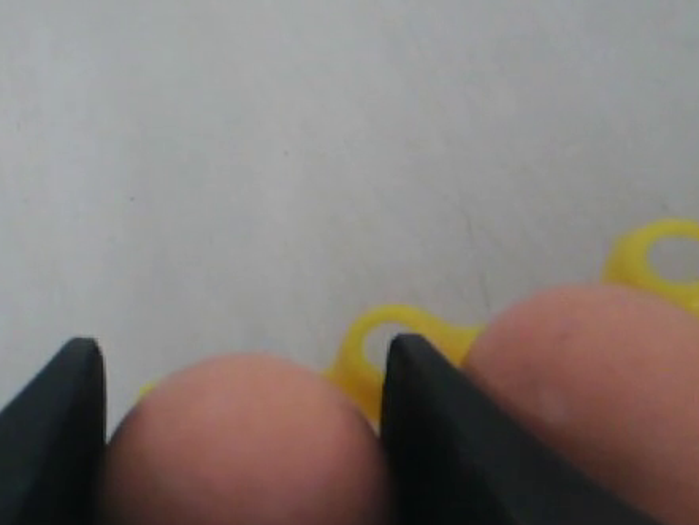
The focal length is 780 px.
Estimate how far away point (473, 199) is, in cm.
19.4
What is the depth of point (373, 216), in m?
0.199
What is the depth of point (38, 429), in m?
0.089
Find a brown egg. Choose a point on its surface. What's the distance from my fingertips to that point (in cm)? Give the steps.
Where the fingertips would meet: at (247, 390), depth ≈ 12.0 cm
Brown egg: at (244, 484), depth ≈ 9.0 cm
Forward = object depth - fingertip depth = 9.0 - 12.0 = -3.0 cm
Right of the fingertips ≈ 0.0 cm
Down from the fingertips ≈ 0.3 cm
Distance = √(forward² + right² + down²) = √((-3.0)² + 0.0² + 0.3²) = 3.0 cm
